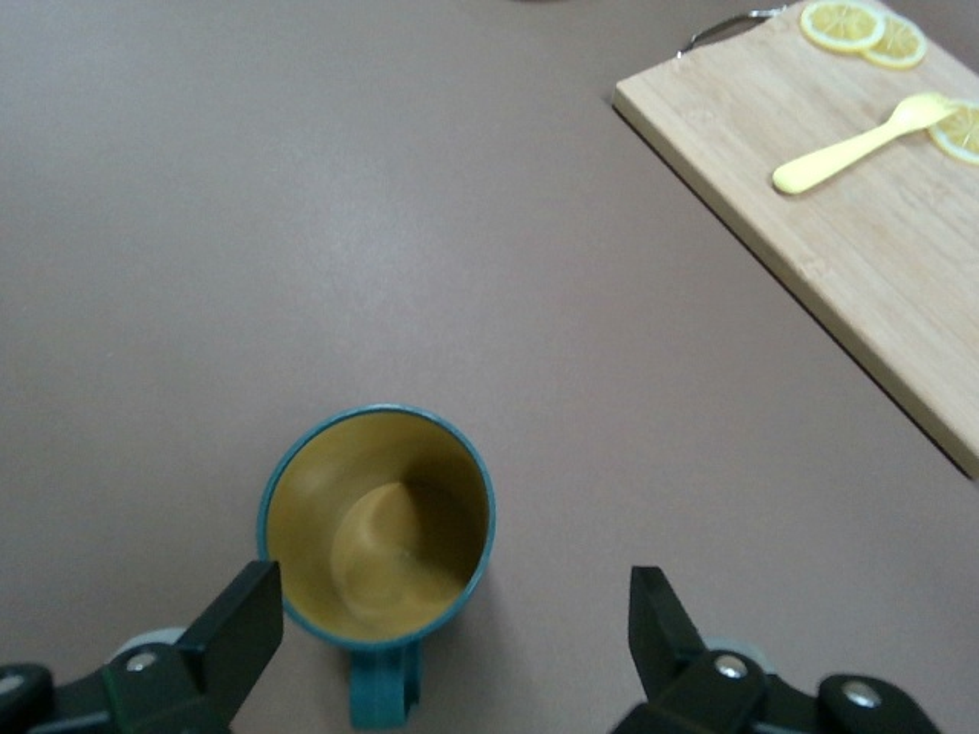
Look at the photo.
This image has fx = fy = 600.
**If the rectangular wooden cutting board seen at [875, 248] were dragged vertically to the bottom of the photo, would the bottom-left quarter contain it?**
no

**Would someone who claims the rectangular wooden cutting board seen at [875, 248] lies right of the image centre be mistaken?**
no

